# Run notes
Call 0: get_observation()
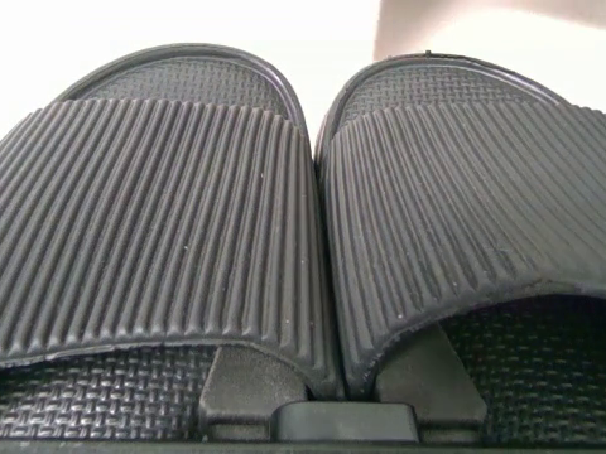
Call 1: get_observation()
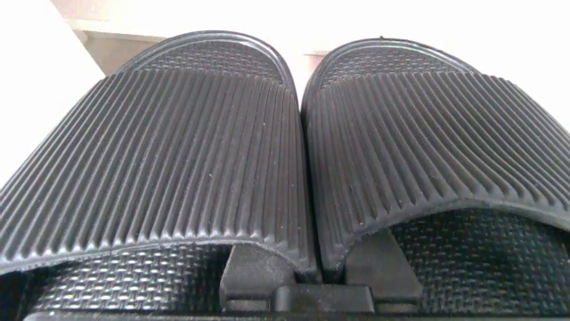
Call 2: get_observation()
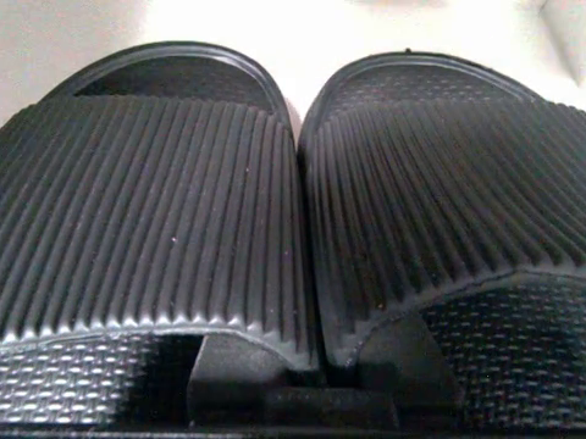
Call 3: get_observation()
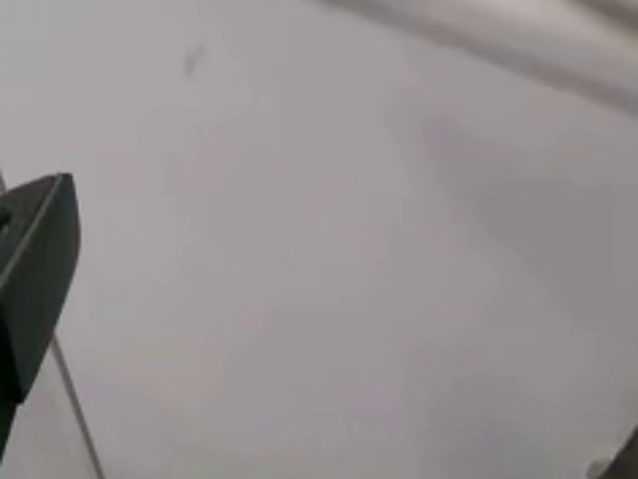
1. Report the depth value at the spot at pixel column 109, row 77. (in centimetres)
29.3
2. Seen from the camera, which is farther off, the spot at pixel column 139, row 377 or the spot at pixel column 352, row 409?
spot at pixel column 139, row 377
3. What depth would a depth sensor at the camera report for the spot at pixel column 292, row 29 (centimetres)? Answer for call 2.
22.0
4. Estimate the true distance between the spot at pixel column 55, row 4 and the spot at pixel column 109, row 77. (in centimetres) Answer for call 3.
2.8
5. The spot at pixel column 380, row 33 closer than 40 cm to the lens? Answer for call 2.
yes
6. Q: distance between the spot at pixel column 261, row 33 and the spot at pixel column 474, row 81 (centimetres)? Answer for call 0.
27.9
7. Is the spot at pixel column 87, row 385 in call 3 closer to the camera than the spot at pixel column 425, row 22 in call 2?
no
